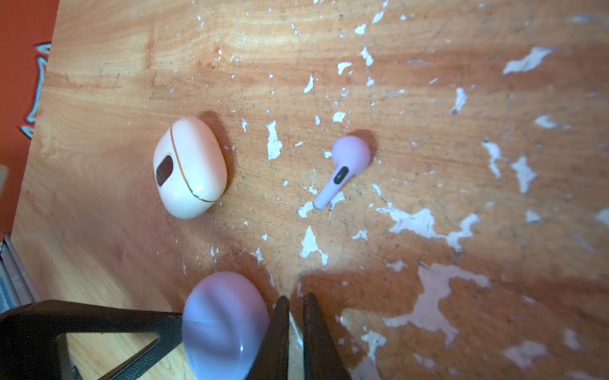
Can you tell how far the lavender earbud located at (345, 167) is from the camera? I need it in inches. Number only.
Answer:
3.2
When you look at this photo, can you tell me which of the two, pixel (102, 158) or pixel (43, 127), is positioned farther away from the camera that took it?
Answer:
pixel (43, 127)
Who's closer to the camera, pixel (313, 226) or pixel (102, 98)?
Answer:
pixel (313, 226)
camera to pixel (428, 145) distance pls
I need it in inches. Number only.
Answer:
3.2
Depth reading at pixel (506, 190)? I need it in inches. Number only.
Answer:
2.8
